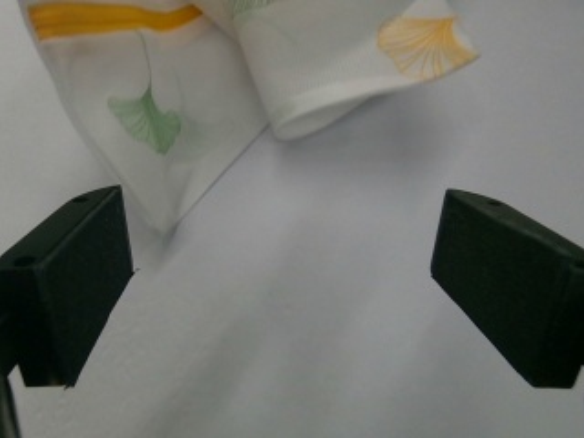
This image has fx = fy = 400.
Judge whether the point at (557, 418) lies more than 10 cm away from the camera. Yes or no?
Yes
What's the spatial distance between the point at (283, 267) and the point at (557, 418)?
About 11.3 cm
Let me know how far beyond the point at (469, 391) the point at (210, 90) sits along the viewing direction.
About 6.4 cm
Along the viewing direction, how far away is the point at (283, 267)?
About 17.3 cm
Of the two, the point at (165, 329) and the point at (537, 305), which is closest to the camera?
The point at (537, 305)
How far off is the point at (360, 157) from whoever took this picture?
About 20.2 cm
